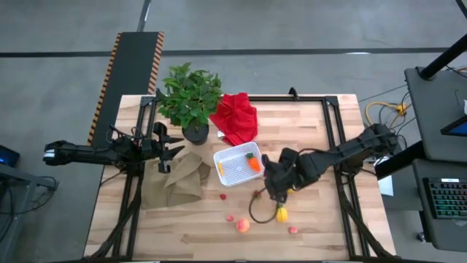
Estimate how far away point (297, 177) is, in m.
0.651
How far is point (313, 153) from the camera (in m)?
0.632
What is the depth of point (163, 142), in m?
0.846
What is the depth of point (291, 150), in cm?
80.3
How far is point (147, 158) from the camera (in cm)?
83.7
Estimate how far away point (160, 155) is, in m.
0.812
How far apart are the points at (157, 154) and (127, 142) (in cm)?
10.8
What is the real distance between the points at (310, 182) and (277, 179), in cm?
8.7
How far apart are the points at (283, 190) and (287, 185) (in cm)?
1.8
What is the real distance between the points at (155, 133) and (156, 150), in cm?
6.4
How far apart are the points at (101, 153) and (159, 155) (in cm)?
22.3
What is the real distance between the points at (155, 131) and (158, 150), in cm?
7.2
